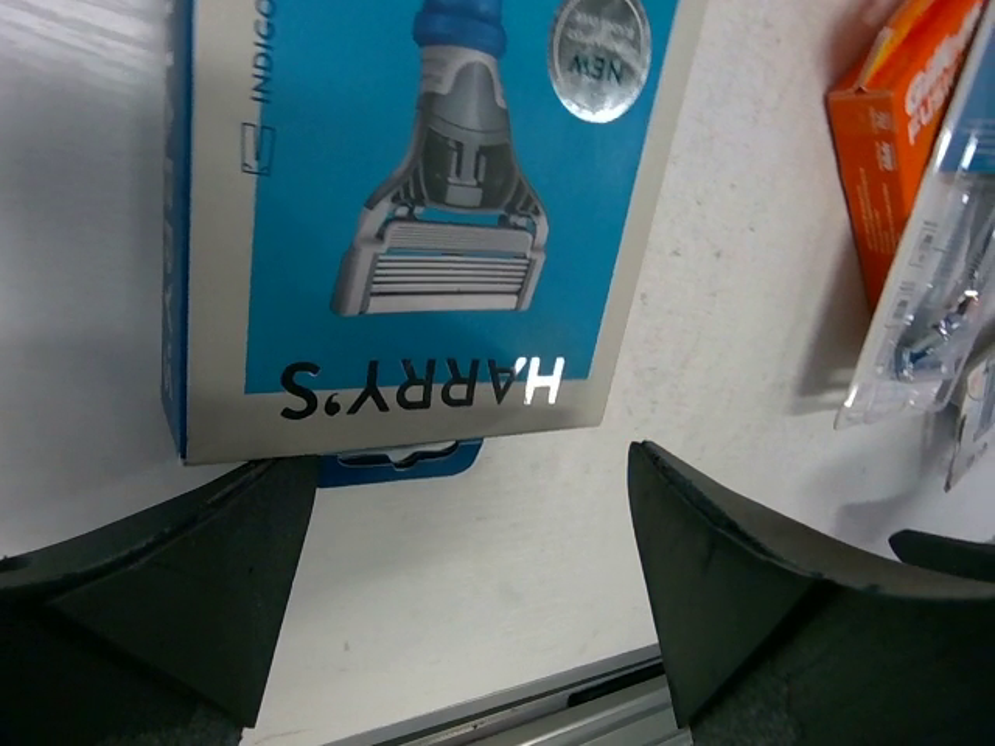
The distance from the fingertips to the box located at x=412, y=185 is 0.063 m.
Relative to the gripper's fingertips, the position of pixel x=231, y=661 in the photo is lower.
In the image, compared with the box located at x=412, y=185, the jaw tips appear lower.
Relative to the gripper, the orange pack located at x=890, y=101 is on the right.
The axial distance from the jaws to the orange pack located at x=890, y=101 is 0.135 m.
